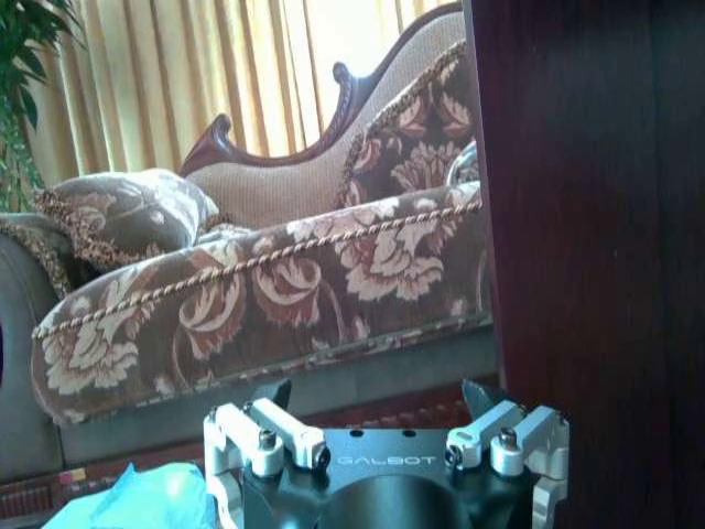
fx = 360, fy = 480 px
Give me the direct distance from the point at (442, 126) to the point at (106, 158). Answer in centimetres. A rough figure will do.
Close to 214 centimetres.
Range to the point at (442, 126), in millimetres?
The camera is 1322 millimetres from the point at (442, 126).
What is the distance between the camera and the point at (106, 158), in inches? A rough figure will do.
Its depth is about 89 inches.
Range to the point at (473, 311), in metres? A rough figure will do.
0.68 metres.
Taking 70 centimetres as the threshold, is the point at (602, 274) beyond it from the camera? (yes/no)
no
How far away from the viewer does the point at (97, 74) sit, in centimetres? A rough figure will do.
The point at (97, 74) sits about 217 centimetres away.
